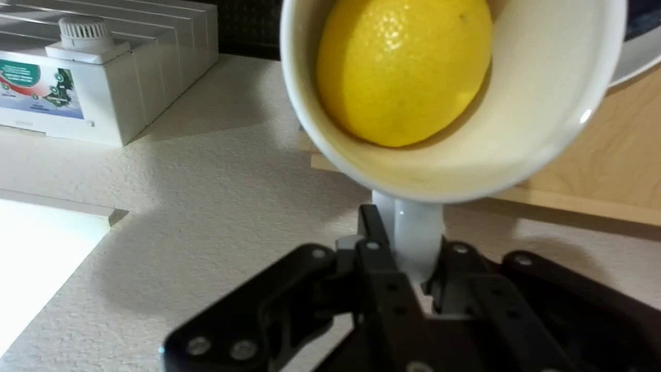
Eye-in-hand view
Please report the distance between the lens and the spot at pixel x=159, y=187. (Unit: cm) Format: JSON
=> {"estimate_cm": 53.2}
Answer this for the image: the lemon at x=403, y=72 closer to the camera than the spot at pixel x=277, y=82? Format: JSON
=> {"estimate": true}
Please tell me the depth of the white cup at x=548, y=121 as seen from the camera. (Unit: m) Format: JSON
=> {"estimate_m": 0.107}
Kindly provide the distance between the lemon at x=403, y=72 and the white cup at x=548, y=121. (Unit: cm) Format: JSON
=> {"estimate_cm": 4.4}
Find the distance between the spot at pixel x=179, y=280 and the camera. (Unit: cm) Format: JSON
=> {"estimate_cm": 40.8}
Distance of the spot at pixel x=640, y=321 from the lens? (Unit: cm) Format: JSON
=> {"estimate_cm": 9.5}
